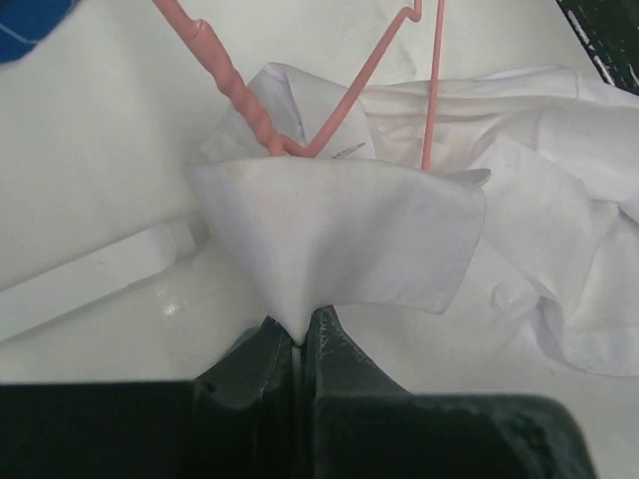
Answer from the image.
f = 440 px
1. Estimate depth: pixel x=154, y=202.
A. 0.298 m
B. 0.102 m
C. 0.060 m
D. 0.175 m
A. 0.298 m
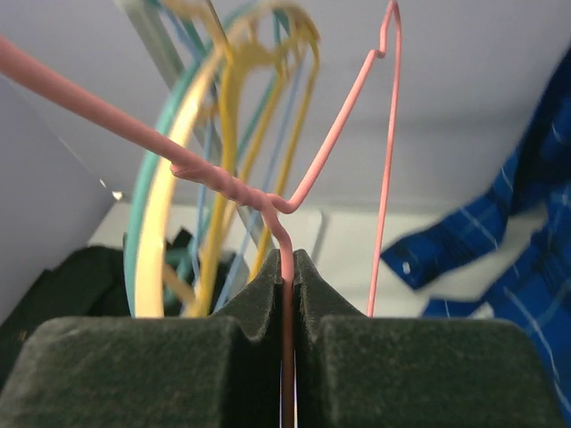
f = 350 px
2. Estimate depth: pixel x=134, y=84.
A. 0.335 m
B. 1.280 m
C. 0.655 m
C. 0.655 m
